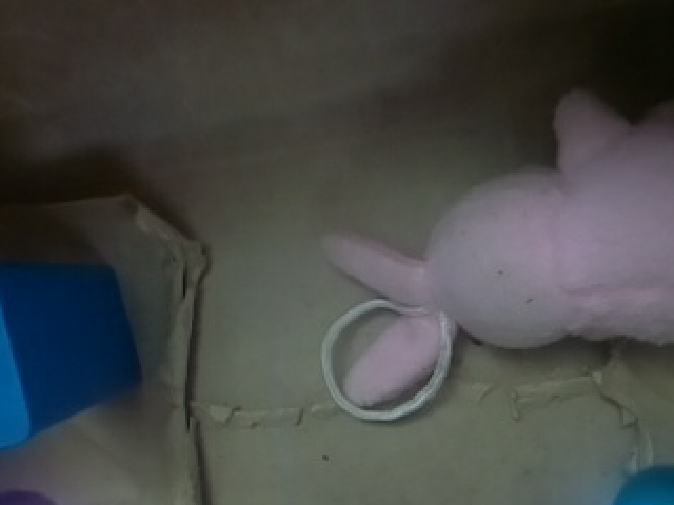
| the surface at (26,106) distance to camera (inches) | 6 |
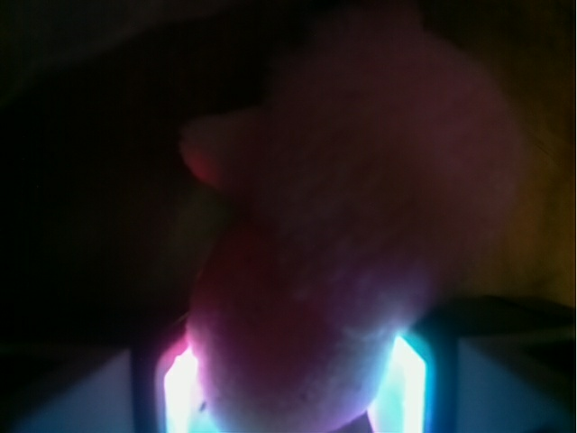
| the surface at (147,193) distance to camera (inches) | 3 |
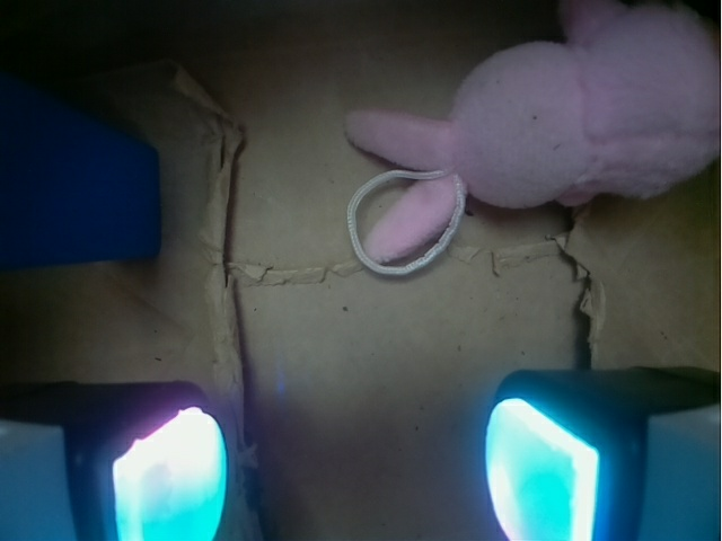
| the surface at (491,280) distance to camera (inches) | 4 |
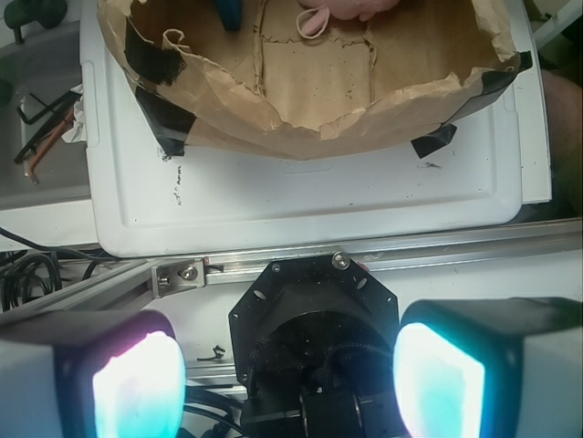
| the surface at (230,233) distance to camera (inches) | 12 |
